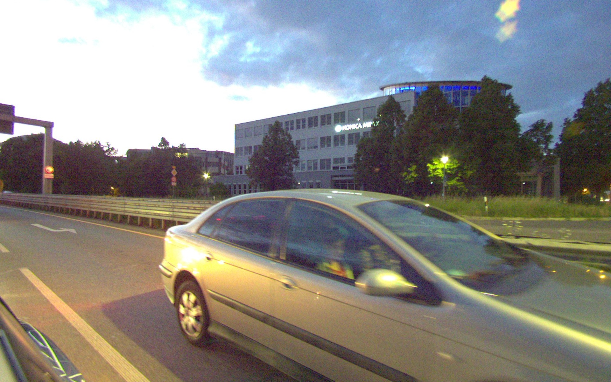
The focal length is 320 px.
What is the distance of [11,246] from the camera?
8.63m

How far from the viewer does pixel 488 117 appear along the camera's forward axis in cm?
2802

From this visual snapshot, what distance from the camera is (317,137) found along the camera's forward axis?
5387cm

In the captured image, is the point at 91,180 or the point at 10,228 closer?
the point at 10,228

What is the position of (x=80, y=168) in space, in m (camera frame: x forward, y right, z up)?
(49.92, -34.69, 3.21)

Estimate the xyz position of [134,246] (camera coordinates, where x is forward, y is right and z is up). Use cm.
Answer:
(851, -446, -148)

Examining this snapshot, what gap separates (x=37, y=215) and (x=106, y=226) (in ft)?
33.2

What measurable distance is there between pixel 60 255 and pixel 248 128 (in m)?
58.2

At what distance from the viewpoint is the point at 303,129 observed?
6297 cm

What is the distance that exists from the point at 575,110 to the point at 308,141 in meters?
35.4

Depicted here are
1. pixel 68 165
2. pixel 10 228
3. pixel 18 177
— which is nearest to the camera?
pixel 10 228

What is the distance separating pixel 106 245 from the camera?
338 inches

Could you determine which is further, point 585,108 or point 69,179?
point 69,179

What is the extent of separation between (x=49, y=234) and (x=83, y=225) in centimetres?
256

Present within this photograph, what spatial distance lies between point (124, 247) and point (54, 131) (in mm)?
23866

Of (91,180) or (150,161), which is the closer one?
(91,180)

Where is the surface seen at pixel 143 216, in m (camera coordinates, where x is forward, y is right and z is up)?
(12.48, -6.19, -1.00)

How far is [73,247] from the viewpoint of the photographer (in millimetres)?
8382

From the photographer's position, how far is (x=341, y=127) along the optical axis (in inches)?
2019

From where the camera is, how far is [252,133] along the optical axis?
63.1 metres

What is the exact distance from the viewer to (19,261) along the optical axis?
687cm

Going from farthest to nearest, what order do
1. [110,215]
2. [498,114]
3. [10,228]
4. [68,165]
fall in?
[68,165] > [498,114] > [110,215] > [10,228]

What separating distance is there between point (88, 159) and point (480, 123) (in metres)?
54.4
